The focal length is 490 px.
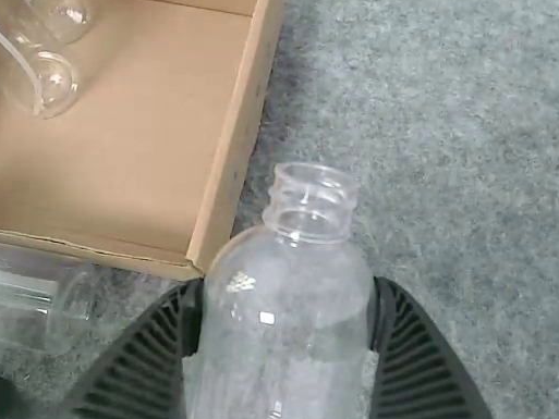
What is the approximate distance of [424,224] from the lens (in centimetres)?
24.8

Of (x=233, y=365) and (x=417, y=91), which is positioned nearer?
(x=233, y=365)

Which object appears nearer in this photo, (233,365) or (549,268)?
(233,365)

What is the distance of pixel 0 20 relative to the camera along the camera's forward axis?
24.6 cm

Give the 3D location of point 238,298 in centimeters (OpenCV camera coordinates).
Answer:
(-1.1, 2.3, 12.6)

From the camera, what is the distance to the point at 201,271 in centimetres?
19.7

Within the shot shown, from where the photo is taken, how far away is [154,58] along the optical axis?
283 mm

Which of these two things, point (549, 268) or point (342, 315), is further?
point (549, 268)

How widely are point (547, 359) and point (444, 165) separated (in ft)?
0.348

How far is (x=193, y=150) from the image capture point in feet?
0.867

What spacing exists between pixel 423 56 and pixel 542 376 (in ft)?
0.588

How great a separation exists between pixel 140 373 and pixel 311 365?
0.048 metres

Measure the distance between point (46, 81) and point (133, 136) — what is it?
2.28 inches

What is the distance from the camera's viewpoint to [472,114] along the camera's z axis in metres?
0.267

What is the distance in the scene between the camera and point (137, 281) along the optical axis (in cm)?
24.3

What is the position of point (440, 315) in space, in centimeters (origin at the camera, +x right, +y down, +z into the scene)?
(7.8, 5.1, 23.3)

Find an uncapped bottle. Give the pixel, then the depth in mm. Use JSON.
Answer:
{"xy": [281, 357], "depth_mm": 127}

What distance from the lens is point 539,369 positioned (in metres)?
0.223
